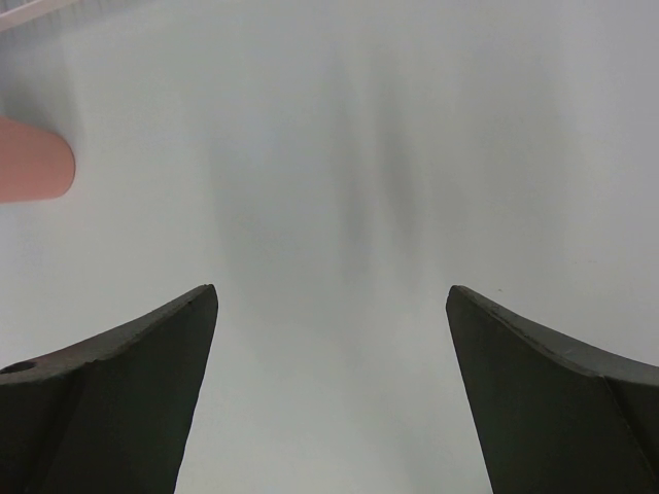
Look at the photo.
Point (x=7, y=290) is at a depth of 0.396m.
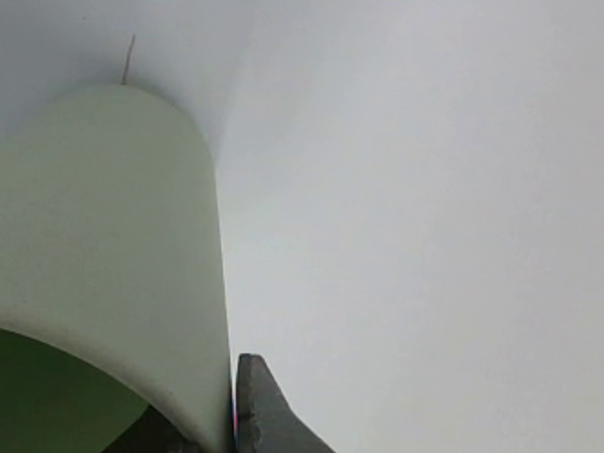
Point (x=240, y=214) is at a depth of 0.231m.
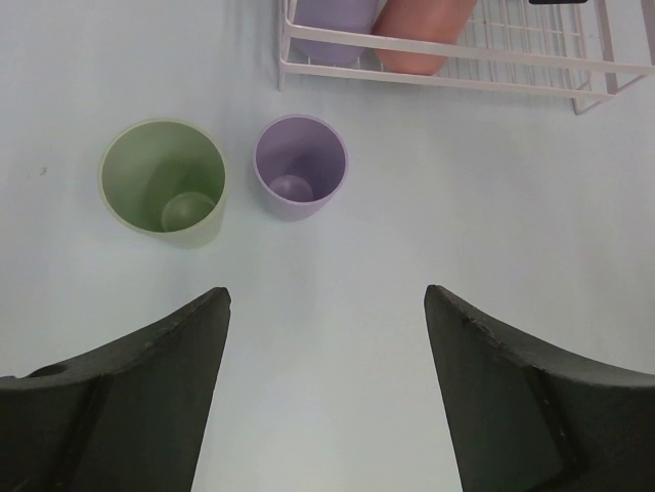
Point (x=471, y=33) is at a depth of 0.508m.
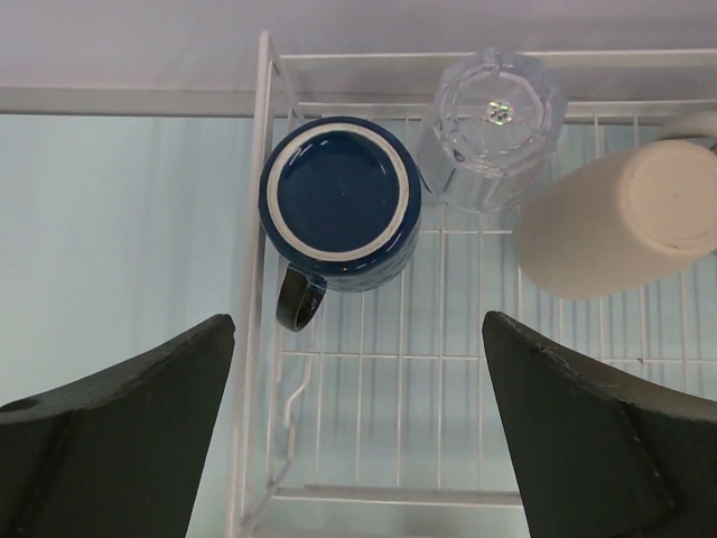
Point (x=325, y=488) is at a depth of 0.322m.
